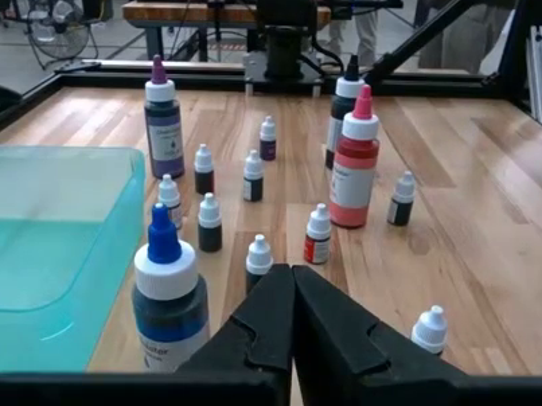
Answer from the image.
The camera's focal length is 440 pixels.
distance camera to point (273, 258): 34.7 centimeters
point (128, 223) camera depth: 31.9 centimeters
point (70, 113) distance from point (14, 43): 418.4 centimeters
